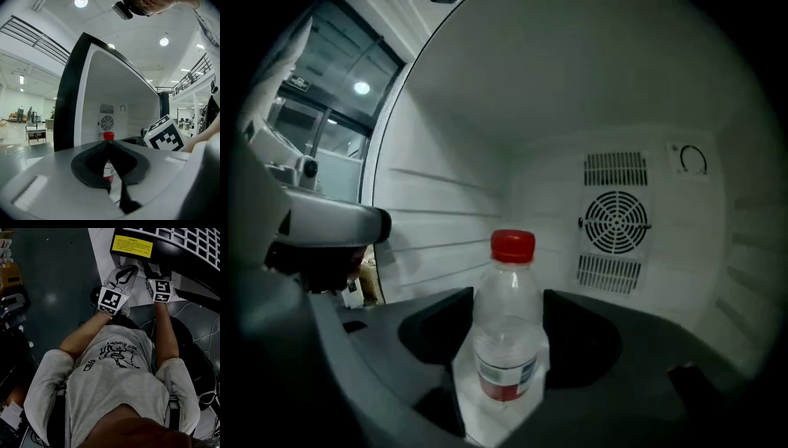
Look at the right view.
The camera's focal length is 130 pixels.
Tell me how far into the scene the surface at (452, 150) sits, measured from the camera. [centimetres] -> 17.7 centimetres.
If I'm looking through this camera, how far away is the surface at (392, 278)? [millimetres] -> 128 millimetres.
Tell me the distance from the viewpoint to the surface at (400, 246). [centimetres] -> 13.7 centimetres.
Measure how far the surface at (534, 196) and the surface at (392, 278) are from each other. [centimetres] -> 24.7 centimetres.
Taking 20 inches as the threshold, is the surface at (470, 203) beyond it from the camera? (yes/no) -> No.
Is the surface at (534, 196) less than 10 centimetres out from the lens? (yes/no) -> No.
